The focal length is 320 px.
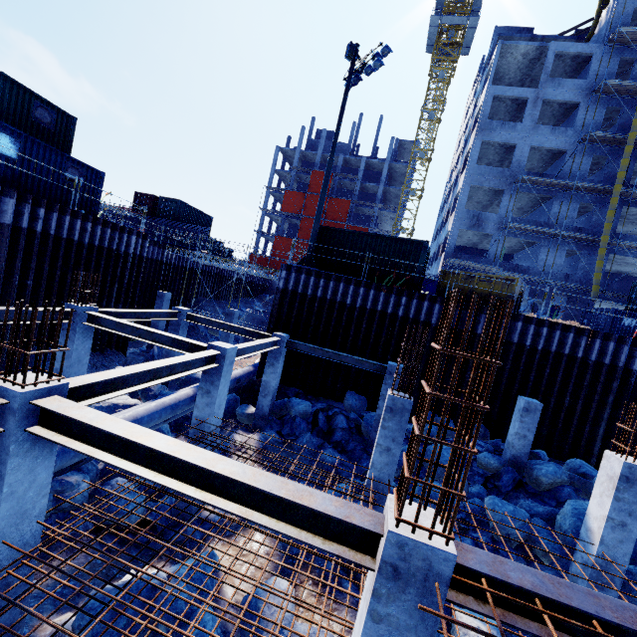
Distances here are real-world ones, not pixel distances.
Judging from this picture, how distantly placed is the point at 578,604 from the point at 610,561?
5.87 meters

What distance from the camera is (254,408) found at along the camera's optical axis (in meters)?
14.6

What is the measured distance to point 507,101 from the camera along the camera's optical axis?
96.2 ft

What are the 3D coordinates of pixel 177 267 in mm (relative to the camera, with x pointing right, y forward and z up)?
(-11787, 26656, 4290)

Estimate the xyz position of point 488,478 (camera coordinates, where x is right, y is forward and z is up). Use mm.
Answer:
(6231, 11695, -5866)

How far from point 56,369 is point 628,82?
40551mm

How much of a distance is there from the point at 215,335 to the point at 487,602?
2810 cm

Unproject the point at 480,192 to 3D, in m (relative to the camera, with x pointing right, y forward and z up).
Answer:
(15.76, 31.03, 12.27)

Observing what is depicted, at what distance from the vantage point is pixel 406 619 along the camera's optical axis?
2859mm

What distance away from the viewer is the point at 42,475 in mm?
4316

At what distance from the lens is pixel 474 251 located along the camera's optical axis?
3612 centimetres

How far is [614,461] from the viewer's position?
698cm

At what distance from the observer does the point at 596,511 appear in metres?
7.13

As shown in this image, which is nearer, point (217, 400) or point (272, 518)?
point (272, 518)

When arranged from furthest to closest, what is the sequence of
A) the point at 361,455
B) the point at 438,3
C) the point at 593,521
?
the point at 438,3
the point at 361,455
the point at 593,521

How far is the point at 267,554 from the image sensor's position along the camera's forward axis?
8.04 metres

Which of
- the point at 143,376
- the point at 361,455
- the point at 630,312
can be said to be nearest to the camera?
the point at 143,376

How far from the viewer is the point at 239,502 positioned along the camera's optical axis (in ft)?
11.5

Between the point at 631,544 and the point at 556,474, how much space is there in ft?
13.5

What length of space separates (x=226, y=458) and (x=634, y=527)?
28.7ft

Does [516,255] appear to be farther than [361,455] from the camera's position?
Yes

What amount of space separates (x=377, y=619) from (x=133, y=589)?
16.4 feet

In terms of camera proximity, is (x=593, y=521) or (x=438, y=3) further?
(x=438, y=3)
